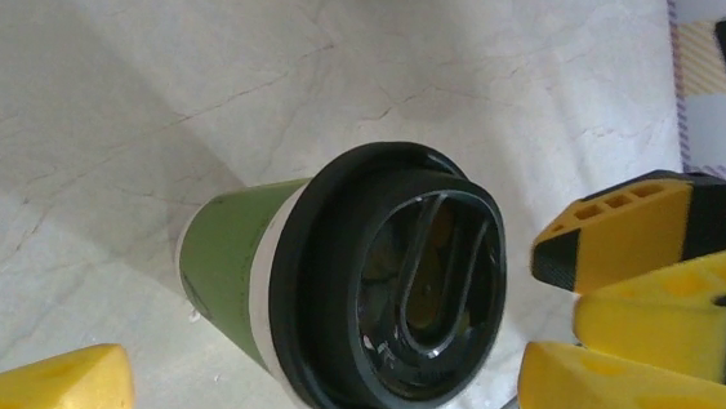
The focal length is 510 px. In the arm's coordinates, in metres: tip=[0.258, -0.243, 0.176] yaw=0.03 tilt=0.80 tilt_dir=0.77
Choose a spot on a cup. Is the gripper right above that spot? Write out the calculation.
Cup: pixel (236, 270)
Spot straight below the gripper: (103, 277)
Offset right in the image ≈ 0.022 m
Offset up in the image ≈ 0.009 m
Image right, in the arm's axes = (cos(yaw), sin(yaw)) = (cos(0.03), sin(0.03)) = (1.000, 0.030)
Image up, in the arm's axes = (-sin(yaw), cos(yaw)) = (-0.030, 1.000)
Move = offset right * image right + offset up * image up = 0.022 * (1.000, 0.030) + 0.009 * (-0.030, 1.000) = (0.022, 0.010) m
Target = tip + move = (0.258, -0.243) + (0.022, 0.010) = (0.280, -0.233) m
Length of the move = sqrt(0.022^2 + 0.010^2) = 0.024 m
Lined up (within 0.02 m)? 0.024 >= 0.02, so no
